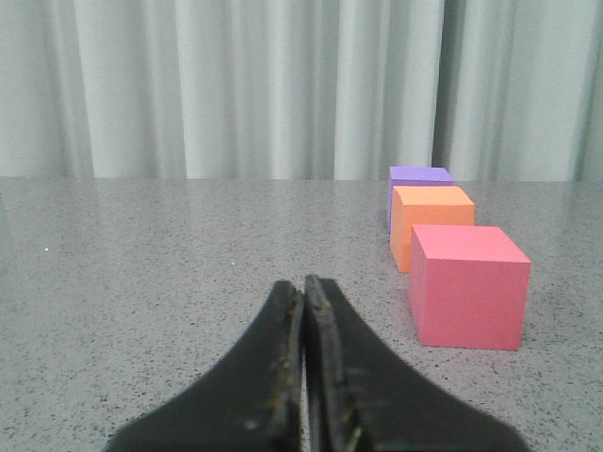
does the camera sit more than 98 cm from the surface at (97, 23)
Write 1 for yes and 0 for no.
0

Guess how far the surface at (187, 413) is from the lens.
6.2 cm

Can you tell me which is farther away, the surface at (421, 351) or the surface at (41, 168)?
the surface at (41, 168)

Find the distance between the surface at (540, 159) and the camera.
70.3 cm

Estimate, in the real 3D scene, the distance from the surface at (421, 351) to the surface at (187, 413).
25.2 cm

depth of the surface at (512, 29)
67.1 cm

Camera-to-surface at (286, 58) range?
66.6 cm

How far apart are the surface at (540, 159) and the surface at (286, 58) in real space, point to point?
40.9 cm

